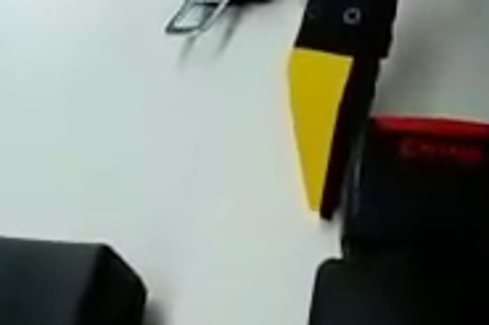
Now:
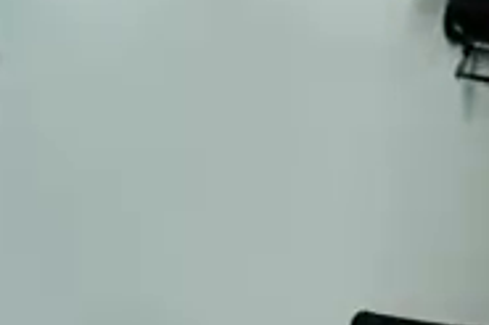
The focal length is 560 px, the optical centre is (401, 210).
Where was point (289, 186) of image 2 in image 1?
[24, 149]
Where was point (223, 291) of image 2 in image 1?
out of view
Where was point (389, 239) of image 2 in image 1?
[83, 184]
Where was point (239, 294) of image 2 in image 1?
out of view
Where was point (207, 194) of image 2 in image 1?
out of view
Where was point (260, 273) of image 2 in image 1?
out of view
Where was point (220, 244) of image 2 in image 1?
out of view
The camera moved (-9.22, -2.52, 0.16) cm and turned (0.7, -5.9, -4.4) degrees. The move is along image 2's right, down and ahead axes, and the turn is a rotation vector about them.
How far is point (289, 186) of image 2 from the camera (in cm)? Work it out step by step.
In image 1: (24, 149)
Lens distortion: too large to triangulate
Depth by eye ≈ 20.9 cm
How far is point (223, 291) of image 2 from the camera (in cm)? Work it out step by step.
In image 1: out of view, so can't triangulate
Depth by eye ≈ 18.1 cm
